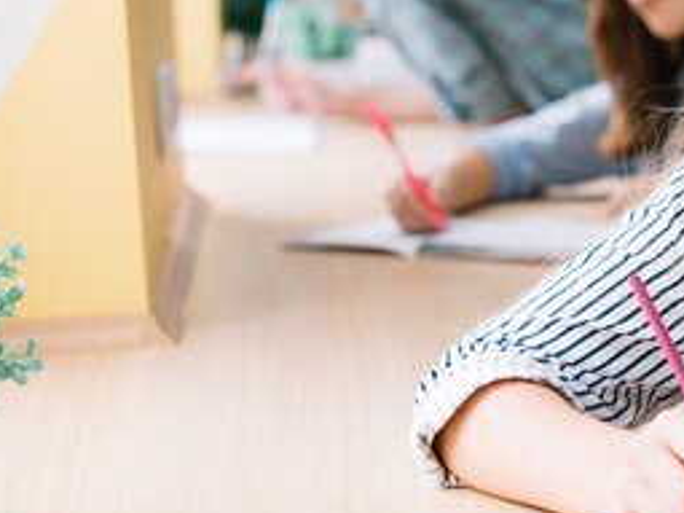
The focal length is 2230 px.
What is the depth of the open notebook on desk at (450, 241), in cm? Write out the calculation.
Edges: (288, 240), (592, 240)
Actual size ≈ 29.0 cm
Apparent size = 592 - 288 = 304 px
Distance = focal length · actual size / apparent size = 2230 · 29.0 / 304 = 212.7 cm
